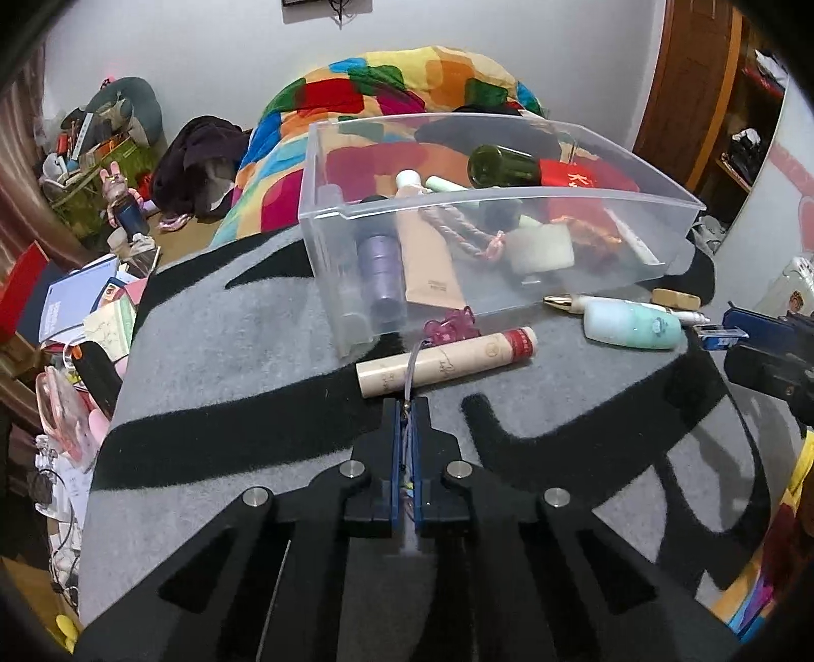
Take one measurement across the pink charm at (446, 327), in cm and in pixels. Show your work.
Real size ~ 2.6 cm
Edges: (423, 333), (475, 321)
Size in the image = sqrt((475 - 423)**2 + (333 - 321)**2) = 53 px
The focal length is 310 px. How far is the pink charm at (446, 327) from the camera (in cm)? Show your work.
Depth = focal length * real size / size in the image = 310 * 2.6 / 53 = 15.2 cm
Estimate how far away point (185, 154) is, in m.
0.57
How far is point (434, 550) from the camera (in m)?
0.09
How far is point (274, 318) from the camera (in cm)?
15.9
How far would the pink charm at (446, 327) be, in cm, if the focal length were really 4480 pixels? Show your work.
Depth = focal length * real size / size in the image = 4480 * 2.6 / 53 = 219.8 cm
